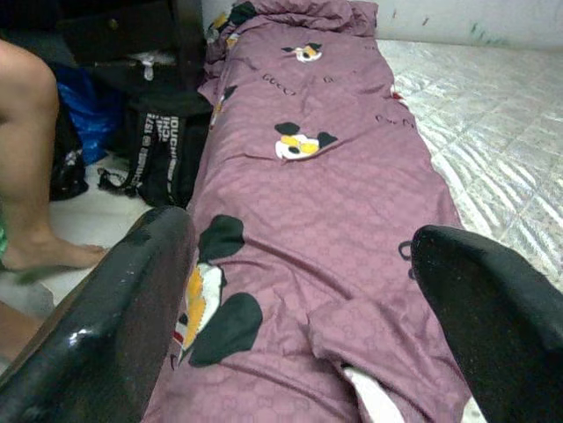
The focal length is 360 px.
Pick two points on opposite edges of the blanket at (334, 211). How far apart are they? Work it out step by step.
True span ~ 45.9 cm
Edges: (190, 211), (456, 211)
Apparent span = 456 - 190 = 266 px
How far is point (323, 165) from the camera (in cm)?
67.8
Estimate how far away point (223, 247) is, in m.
0.521
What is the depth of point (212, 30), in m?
1.236
